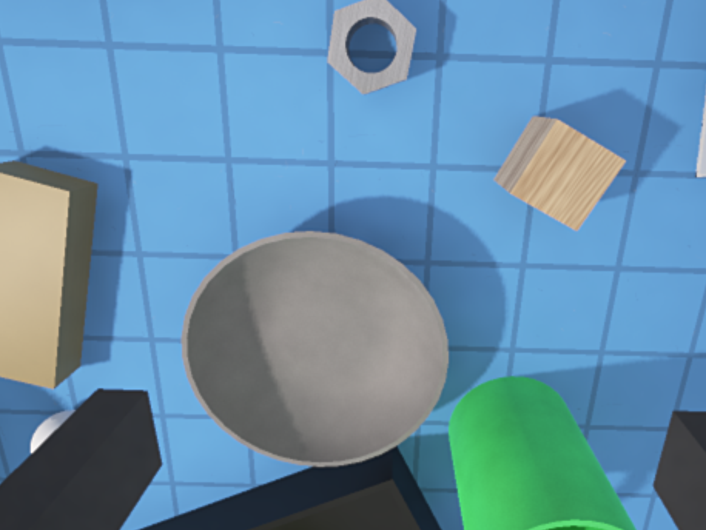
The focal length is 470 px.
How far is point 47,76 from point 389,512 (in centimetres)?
33.8

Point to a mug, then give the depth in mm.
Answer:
(534, 490), 211 mm

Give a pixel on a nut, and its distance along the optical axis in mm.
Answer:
(369, 17), 213 mm

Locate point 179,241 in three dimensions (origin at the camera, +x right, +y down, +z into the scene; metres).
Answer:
(-0.099, -0.014, 0.279)

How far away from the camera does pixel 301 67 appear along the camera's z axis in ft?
0.79

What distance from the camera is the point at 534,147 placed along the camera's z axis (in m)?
0.21

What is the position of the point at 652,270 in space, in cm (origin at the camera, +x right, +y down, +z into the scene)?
(17.7, 0.3, 26.1)

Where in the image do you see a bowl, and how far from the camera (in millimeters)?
(315, 348), 292 millimeters

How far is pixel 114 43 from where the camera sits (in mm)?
245

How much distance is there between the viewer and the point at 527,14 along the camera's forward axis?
0.728 feet

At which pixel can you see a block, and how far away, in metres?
(558, 170), 0.209 metres

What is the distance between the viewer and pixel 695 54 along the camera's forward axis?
22.1 centimetres

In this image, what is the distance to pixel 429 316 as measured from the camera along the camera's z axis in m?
0.26

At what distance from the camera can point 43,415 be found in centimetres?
33.0

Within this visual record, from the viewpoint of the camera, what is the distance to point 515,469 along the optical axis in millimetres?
226
